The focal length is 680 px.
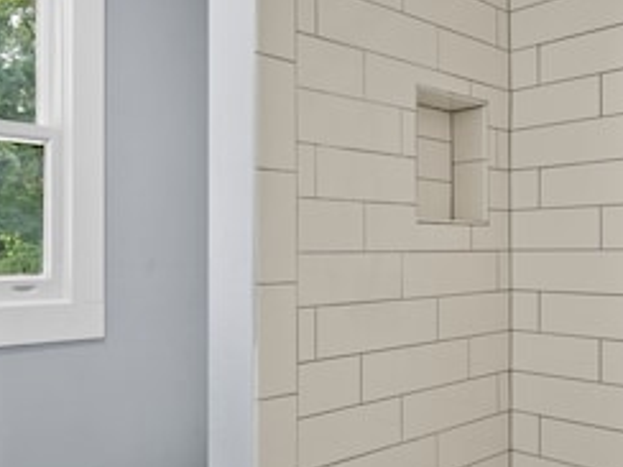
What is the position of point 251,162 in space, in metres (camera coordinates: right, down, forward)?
(-0.10, -0.11, 1.05)

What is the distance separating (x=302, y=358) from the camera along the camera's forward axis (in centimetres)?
111

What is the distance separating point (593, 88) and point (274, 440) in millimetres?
966

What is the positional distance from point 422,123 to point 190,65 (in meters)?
0.98

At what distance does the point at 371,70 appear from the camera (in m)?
1.27

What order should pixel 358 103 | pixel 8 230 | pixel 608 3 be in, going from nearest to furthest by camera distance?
1. pixel 358 103
2. pixel 608 3
3. pixel 8 230

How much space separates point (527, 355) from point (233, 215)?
32.8 inches

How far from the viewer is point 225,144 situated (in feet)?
3.55

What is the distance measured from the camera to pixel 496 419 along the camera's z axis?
61.3 inches

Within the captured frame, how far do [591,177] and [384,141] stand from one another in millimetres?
472

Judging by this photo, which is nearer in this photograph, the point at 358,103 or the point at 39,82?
the point at 358,103

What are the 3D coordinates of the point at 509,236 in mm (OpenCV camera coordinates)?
(416, 12, 1611)

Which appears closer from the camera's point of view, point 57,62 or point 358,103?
point 358,103

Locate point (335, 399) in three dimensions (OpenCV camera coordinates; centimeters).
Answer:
(3, 29, 117)

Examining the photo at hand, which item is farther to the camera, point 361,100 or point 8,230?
point 8,230

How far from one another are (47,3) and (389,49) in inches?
44.9

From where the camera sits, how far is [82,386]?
6.16 ft

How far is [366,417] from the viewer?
1.23 metres

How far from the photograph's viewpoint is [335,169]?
1190 mm

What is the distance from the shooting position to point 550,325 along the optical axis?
1552 mm

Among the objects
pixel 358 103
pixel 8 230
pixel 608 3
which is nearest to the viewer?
pixel 358 103

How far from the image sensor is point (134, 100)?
2040mm

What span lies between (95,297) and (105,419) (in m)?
0.37
